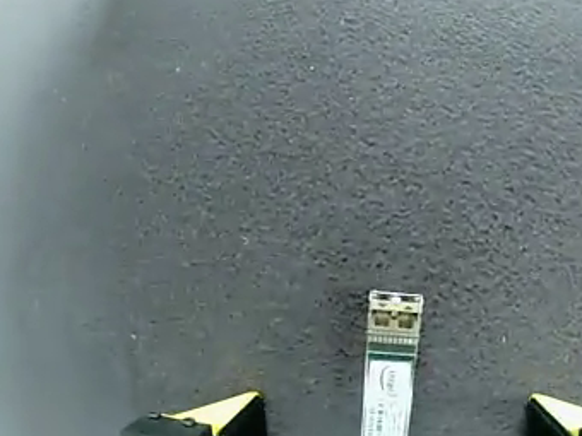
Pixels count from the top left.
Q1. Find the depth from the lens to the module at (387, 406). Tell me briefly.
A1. 8.4 cm or so.

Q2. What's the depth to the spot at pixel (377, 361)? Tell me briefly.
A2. Around 8.5 cm.

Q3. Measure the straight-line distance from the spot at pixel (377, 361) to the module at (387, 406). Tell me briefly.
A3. Around 1.3 cm.

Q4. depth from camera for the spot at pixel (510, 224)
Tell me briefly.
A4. Around 8.7 cm.

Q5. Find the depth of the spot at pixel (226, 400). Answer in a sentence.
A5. The spot at pixel (226, 400) sits about 9.6 cm away.

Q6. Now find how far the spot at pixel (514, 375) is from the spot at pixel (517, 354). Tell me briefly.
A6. Roughly 0.7 cm in a straight line.

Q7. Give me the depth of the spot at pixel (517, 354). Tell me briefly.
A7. 8.2 cm or so.

